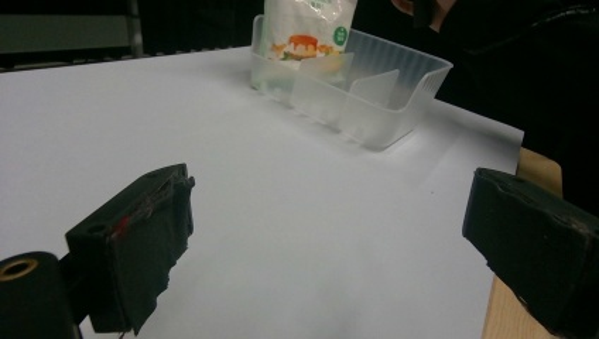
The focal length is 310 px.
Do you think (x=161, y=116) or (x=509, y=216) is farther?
(x=161, y=116)

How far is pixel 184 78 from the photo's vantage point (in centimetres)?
41.9

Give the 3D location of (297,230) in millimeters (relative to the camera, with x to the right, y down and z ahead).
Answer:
(-2, 45, 225)

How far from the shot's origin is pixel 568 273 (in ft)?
0.201

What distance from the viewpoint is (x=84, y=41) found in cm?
148.2

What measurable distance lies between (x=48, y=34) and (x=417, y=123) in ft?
5.559

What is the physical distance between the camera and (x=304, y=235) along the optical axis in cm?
22.3

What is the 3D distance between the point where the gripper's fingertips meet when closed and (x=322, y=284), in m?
0.102

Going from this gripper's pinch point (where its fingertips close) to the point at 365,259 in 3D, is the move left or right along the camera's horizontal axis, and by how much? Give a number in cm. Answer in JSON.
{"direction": "right", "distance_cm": 3.6}

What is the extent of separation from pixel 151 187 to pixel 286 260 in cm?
14.0

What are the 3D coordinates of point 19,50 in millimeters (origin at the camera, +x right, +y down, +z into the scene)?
(-1216, -519, 1321)

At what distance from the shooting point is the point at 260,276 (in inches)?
7.40

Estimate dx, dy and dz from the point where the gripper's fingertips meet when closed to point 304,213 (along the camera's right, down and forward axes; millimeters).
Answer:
(-6, 27, 129)

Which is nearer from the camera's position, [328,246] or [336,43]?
[328,246]

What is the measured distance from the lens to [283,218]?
0.767ft

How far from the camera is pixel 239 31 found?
4.848 feet

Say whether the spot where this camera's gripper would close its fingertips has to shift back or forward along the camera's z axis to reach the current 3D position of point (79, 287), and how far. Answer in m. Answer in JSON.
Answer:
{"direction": "back", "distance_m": 0.054}

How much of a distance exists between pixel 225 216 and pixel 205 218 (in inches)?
0.55

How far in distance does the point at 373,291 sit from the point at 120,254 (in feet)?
0.550

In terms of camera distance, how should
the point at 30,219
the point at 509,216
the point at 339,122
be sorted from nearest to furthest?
1. the point at 509,216
2. the point at 30,219
3. the point at 339,122

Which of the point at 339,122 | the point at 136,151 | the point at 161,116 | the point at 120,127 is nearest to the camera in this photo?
the point at 136,151

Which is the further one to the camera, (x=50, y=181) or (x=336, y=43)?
(x=336, y=43)

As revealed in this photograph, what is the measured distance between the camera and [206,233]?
20.7cm

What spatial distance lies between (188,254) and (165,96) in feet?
0.786

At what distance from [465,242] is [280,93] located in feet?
0.882

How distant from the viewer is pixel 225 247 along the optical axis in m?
0.201

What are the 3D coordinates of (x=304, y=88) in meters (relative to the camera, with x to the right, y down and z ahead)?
(0.006, -0.098, 0.368)
